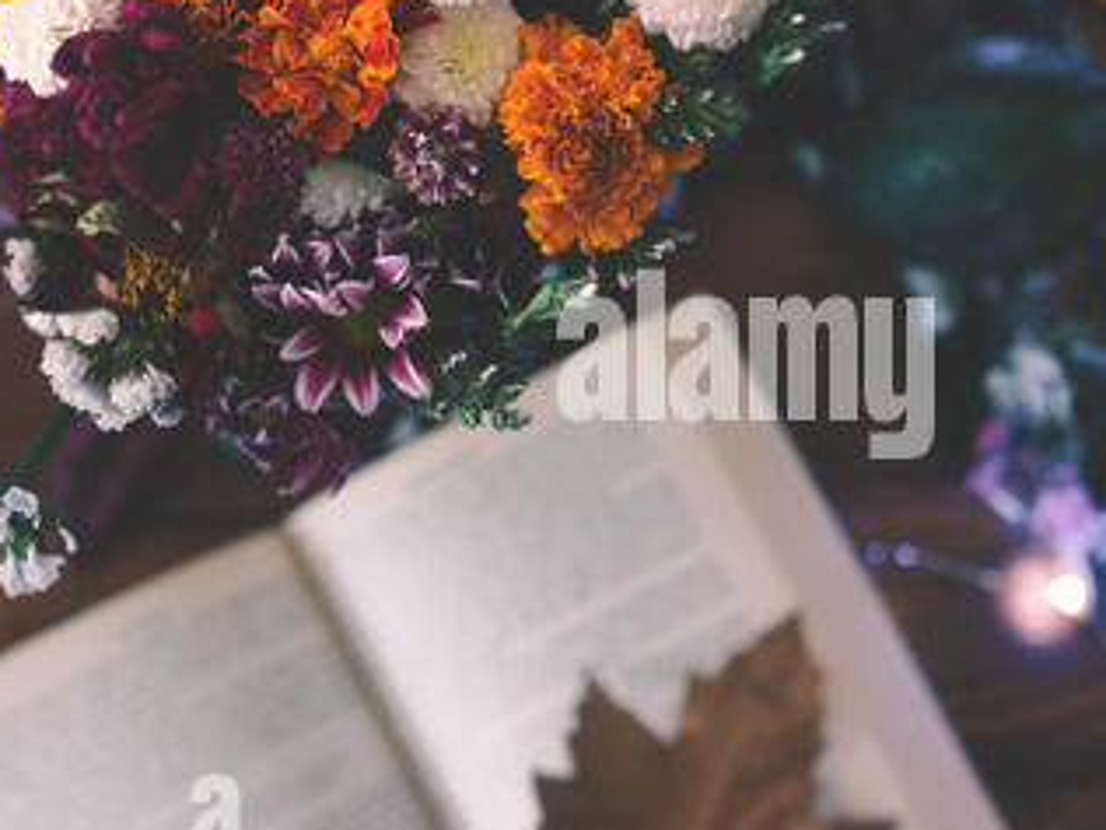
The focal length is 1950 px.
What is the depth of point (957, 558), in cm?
53.9
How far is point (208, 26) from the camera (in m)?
0.368
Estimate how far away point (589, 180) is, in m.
0.378
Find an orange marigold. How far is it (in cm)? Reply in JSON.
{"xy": [589, 134], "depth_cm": 37.2}
